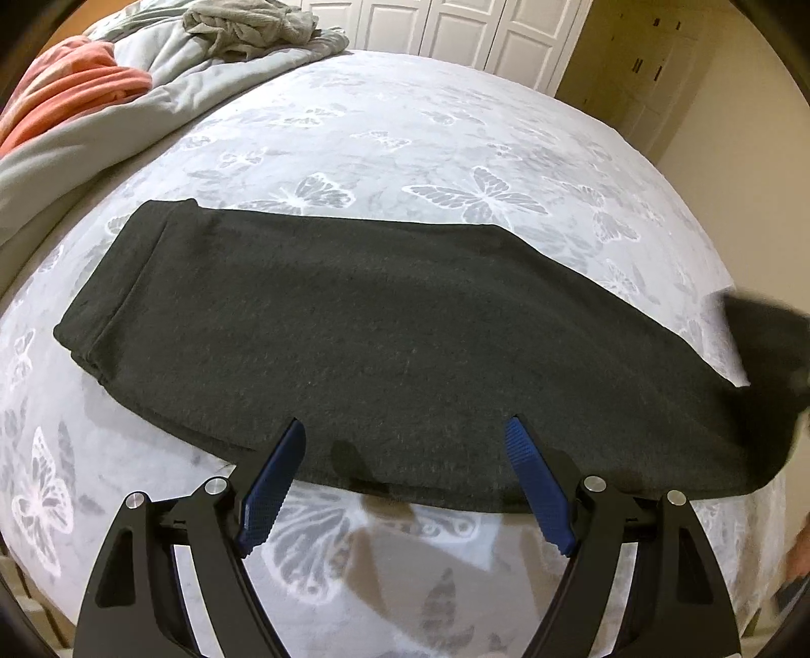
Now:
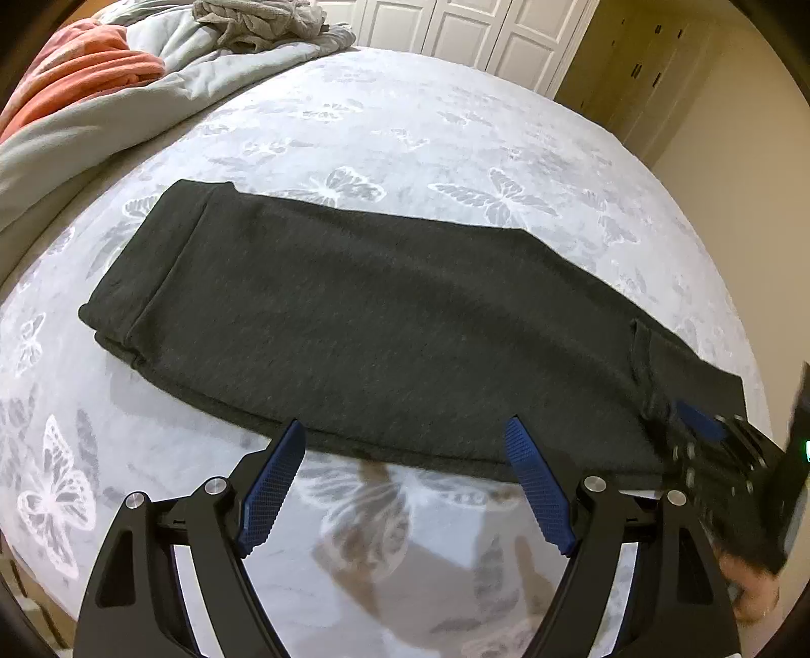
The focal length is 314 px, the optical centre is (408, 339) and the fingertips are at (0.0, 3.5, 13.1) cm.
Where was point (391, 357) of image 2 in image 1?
[328, 374]
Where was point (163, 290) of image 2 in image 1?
[123, 309]
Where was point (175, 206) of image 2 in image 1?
[139, 227]
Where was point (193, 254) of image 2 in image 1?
[151, 273]
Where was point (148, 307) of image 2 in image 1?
[108, 326]
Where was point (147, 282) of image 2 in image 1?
[110, 302]
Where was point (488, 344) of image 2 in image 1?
[442, 353]
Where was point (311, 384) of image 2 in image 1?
[241, 404]
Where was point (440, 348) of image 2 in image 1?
[385, 364]
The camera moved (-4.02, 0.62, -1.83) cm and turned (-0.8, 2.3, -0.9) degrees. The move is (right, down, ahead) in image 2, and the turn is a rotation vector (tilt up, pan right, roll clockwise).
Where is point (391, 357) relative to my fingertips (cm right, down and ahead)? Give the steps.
In image 1: (328, 374)
Lens distortion: small
Without the rotation = (328, 374) rotated by (0.8, -2.3, 0.9) degrees = (314, 369)
Parallax in x = 314 − 391 = -77 px
Pixels from centre = 314 − 408 = -94 px
Depth = (focal length × move right − pixels from centre × move ahead) / parallax = (314 × (-4.02) − (-94) × (-1.83)) / (-77) = (-1262.28 − 172.02) / (-77) = -1434.3 / (-77) = 18.6 cm
Right of the camera = (x − centre x) × depth / focal length = (391 − 408) × 18.6 / 314 = -1.0 cm
Down from the camera = (y − centre y) × depth / focal length = (357 − 339) × 18.6 / 314 = 1.1 cm
Offset = (right, down, depth) − fingertips = (-1.0, 1.1, 18.6) − (0.0, 3.5, 13.1) = (-1.0, -2.4, 5.5) cm
If I closed now, would that point be between the fingertips? no
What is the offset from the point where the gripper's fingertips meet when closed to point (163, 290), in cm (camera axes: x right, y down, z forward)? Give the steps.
In image 1: (123, 309)
Lens distortion: too large to triangulate
Estimated depth ≈ 15.3 cm
Right of the camera ≈ -15.7 cm
Down from the camera ≈ -3.2 cm
Offset = (right, down, depth) − fingertips = (-15.7, -3.2, 15.3) − (0.0, 3.5, 13.1) = (-15.7, -6.7, 2.2) cm
If I closed now, would that point be between the fingertips? no
